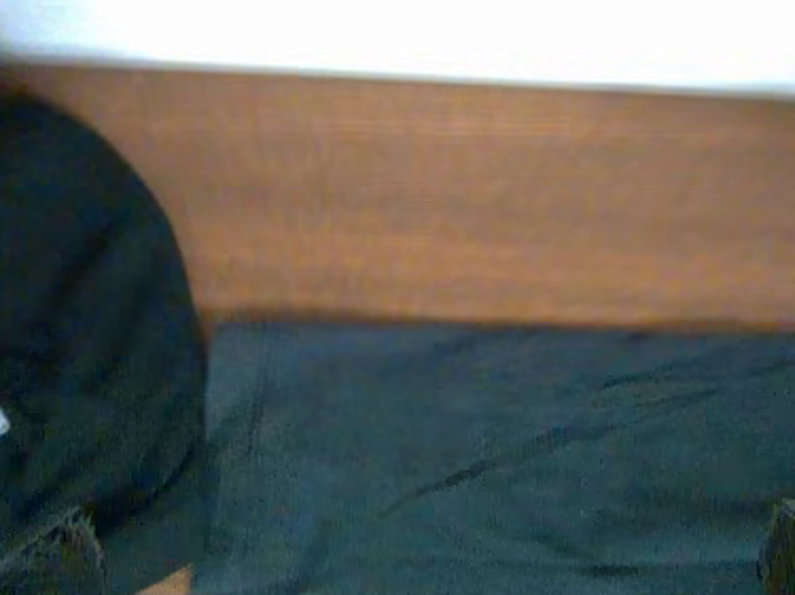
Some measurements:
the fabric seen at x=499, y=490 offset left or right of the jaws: 2.8 cm to the right
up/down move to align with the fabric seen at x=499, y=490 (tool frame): 13.3 cm down
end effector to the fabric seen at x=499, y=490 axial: 16.0 cm
